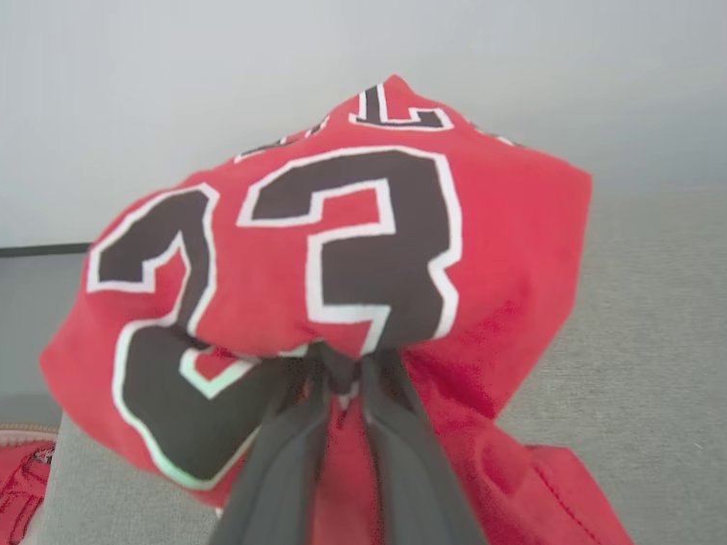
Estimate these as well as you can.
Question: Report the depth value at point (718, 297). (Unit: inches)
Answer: 14.2 in or so.

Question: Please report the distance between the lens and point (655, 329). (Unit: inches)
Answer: Approximately 13.7 in.

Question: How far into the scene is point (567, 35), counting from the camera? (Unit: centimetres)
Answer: Around 44.8 cm.

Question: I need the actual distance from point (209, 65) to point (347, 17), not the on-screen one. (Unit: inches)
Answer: My estimate is 6.3 in.

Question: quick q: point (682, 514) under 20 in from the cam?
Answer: Yes

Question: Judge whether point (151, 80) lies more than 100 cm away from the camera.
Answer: No

